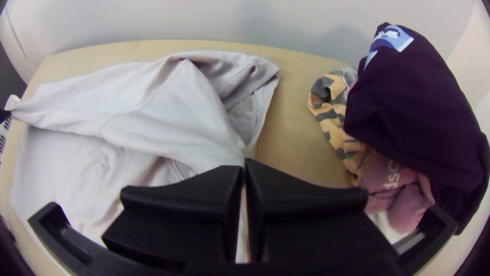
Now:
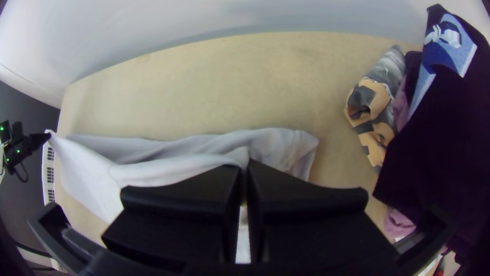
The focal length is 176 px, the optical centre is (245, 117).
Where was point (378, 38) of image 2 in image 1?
[339, 62]
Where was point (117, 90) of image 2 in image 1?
[100, 64]
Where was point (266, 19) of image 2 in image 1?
[248, 37]
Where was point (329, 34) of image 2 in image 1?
[299, 53]
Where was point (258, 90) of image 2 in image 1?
hidden
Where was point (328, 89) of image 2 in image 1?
[294, 88]
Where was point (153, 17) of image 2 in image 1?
[158, 9]
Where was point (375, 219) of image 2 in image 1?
hidden
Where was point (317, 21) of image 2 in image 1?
[290, 47]
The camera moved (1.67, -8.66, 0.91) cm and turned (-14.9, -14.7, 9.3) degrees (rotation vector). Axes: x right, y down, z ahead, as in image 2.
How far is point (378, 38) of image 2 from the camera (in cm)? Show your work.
Same point in image 1: (339, 62)
Lens distortion: too large to triangulate
Estimated depth ≈ 20.1 cm
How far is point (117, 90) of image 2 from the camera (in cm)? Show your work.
Same point in image 1: (100, 64)
Lens distortion: too large to triangulate
Estimated depth ≈ 30.5 cm
